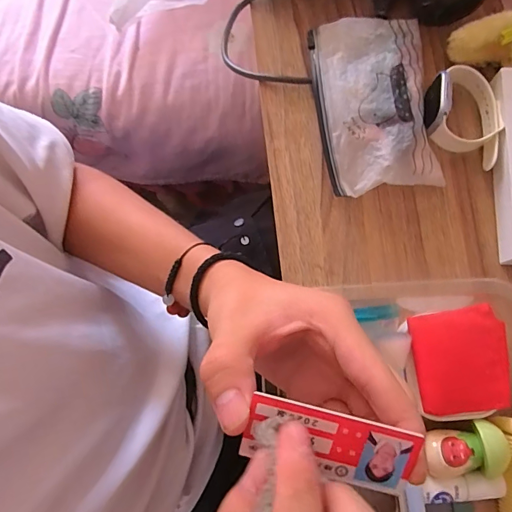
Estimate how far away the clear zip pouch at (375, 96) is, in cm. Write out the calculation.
Endpoints: (357, 17), (385, 185)
Physical span ≈ 15.1 cm
Span in pixels = √((385 − 357)² + (185 − 17)²) = 170 px
Focal length ≈ 400 px
Depth = focal length × physical span ÷ span in pixels = 400 × 15.1 ÷ 170 = 35.5 cm
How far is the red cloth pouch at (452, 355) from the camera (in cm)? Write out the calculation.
Endpoints: (451, 308), (472, 419)
Physical span ≈ 8.3 cm
Span in pixels = √((472 − 451)² + (419 − 308)²) = 113 px
Depth = focal length × physical span ÷ span in pixels = 400 × 8.3 ÷ 113 = 29.4 cm
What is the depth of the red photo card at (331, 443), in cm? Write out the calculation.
Endpoints: (247, 423), (415, 467)
Physical span ≈ 7.0 cm
Span in pixels = √((415 − 247)² + (467 − 423)²) = 174 px
Depth = focal length × physical span ÷ span in pixels = 400 × 7.0 ÷ 174 = 16.1 cm
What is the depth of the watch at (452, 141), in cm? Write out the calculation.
Endpoints: (450, 66), (488, 171)
Physical span ≈ 9.6 cm
Span in pixels = √((488 − 450)² + (171 − 66)²) = 112 px
Depth = focal length × physical span ÷ span in pixels = 400 × 9.6 ÷ 112 = 34.3 cm
